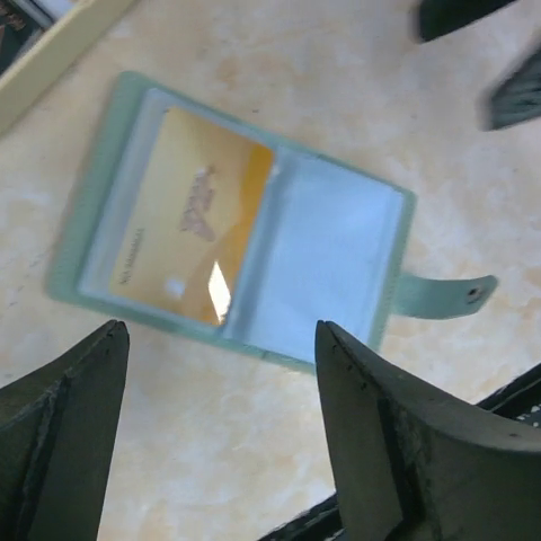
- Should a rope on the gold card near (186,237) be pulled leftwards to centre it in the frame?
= no
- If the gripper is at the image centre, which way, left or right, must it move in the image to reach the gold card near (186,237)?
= left
